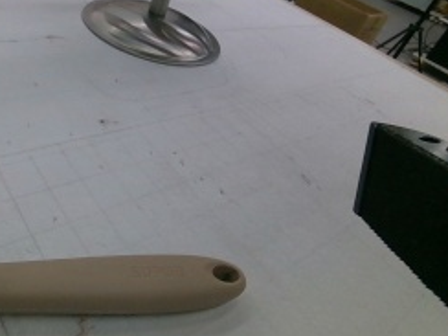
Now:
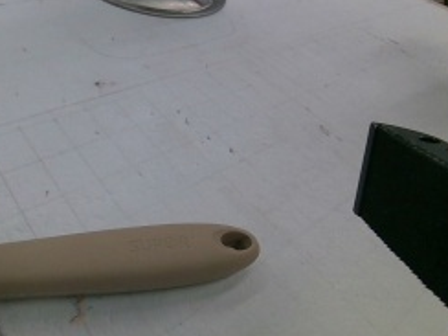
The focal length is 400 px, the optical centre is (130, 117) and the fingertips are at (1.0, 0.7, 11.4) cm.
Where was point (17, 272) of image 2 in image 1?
[30, 289]
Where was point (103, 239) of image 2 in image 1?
[108, 264]
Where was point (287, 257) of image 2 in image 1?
[270, 293]
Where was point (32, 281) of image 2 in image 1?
[43, 298]
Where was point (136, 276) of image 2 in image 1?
[136, 299]
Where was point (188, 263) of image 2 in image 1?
[182, 291]
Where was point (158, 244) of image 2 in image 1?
[156, 272]
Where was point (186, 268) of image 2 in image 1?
[180, 296]
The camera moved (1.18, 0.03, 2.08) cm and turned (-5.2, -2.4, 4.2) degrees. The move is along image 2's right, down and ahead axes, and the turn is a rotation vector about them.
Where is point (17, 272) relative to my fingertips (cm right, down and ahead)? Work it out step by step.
Match in image 1: (30, 289)
Lens distortion: small
Corrected for the turn = (30, 289) rotated by (5.2, 2.4, -4.2) degrees = (62, 252)
Disparity in x = 62 - 17 = 45 px
Pixels from centre = 62 - 130 = -68 px
Depth = (focal length · move right - pixels from centre · move ahead) / disparity = (400 · 1.18 - (-68) · 2.08) / 45 = (472 - (-141.44)) / 45 = 613.44 / 45 = 13.6 cm
Right of the camera = (x - centre x) · depth / focal length = (17 - 130) · 13.6 / 400 = -3.8 cm
Down from the camera = (y - centre y) · depth / focal length = (272 - 117) · 13.6 / 400 = 5.3 cm
Offset = (right, down, depth) - fingertips = (-3.8, 5.3, 13.6) - (1.0, 0.7, 11.4) = (-4.8, 4.6, 2.2) cm
Would closing now pinch that exact spot? no
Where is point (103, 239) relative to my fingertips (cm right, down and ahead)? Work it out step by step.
Match in image 1: (108, 264)
Lens distortion: small
Corrected for the turn = (108, 264) rotated by (5.2, 2.4, -4.2) degrees = (134, 224)
Disparity in x = 134 - 103 = 31 px
Pixels from centre = 134 - 130 = 4 px
Depth = (focal length · move right - pixels from centre · move ahead) / disparity = (400 · 1.18 - 4 · 2.08) / 31 = (472 - 8.32) / 31 = 463.68 / 31 = 15.0 cm
Right of the camera = (x - centre x) · depth / focal length = (103 - 130) · 15.0 / 400 = -1.0 cm
Down from the camera = (y - centre y) · depth / focal length = (239 - 117) · 15.0 / 400 = 4.6 cm
Offset = (right, down, depth) - fingertips = (-1.0, 4.6, 15.0) - (1.0, 0.7, 11.4) = (-2.0, 3.9, 3.6) cm
Would closing now pinch that exact spot? no
